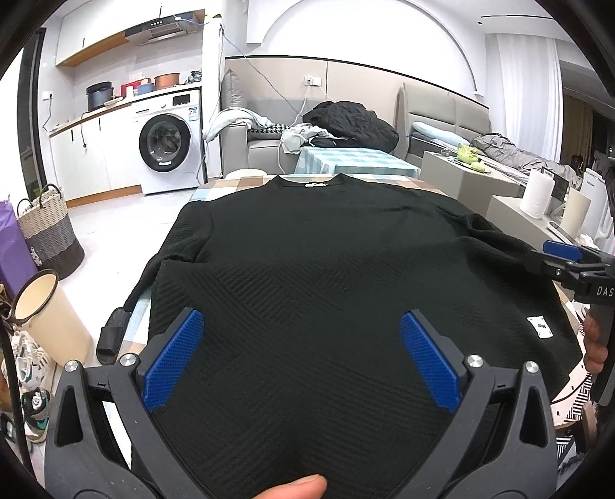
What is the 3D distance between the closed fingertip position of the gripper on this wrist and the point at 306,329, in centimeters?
15.0

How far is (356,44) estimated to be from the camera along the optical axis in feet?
6.88

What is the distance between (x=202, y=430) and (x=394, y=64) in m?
3.53

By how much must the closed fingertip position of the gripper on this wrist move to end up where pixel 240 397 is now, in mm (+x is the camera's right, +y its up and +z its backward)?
(-58, -114, -57)

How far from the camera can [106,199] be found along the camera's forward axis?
2220 mm

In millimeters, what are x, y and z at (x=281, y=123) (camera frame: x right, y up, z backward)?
(-214, 1364, -2442)

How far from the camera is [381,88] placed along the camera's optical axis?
2.43 m

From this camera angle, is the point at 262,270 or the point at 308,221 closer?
the point at 262,270

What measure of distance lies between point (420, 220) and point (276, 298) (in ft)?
1.33

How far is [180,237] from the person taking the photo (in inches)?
16.93

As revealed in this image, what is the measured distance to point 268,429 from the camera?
16.1 cm

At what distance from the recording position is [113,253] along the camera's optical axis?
1.34m

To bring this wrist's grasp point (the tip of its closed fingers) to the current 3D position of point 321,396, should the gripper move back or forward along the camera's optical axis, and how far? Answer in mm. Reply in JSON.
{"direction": "forward", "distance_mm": 64}

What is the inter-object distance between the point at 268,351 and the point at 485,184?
118.0cm

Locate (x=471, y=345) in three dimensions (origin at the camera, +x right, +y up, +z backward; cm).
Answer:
(21.5, -12.9, -22.1)

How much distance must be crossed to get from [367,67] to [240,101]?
1.67 m

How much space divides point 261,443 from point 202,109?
2.45 meters

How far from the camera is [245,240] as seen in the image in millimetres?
432

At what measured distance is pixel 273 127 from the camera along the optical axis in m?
2.16

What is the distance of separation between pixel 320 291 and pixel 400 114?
10.707 ft

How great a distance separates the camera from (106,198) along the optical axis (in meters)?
2.21

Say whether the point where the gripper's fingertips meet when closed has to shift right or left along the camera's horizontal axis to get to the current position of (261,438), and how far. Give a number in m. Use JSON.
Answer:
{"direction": "left", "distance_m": 0.034}

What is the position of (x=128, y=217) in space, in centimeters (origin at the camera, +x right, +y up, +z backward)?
(-163.7, 24.1, -180.5)

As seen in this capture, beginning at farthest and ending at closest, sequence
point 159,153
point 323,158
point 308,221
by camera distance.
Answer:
point 159,153
point 323,158
point 308,221

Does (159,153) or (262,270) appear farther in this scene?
(159,153)

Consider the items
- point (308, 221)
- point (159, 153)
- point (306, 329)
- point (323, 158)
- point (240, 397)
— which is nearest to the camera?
point (240, 397)

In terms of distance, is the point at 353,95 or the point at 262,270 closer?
the point at 262,270
